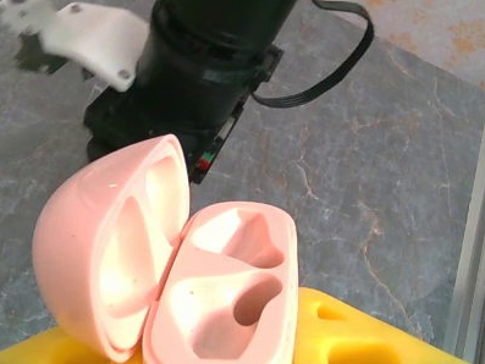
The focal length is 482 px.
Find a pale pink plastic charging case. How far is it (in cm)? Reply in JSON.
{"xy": [199, 300], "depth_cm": 7.0}
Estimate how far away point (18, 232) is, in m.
0.335
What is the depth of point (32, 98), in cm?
42.5
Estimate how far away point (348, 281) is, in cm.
37.6
